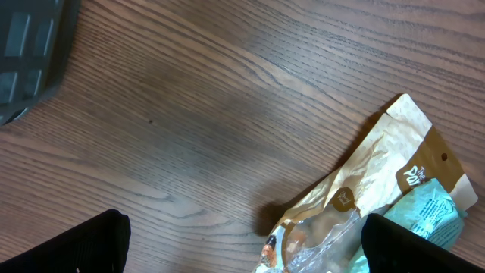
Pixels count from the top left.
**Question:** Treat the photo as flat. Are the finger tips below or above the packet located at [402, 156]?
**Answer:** below

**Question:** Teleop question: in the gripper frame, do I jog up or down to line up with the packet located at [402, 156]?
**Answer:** down

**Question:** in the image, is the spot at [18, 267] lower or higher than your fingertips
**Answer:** lower

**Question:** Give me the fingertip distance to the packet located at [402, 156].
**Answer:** ~192 millimeters

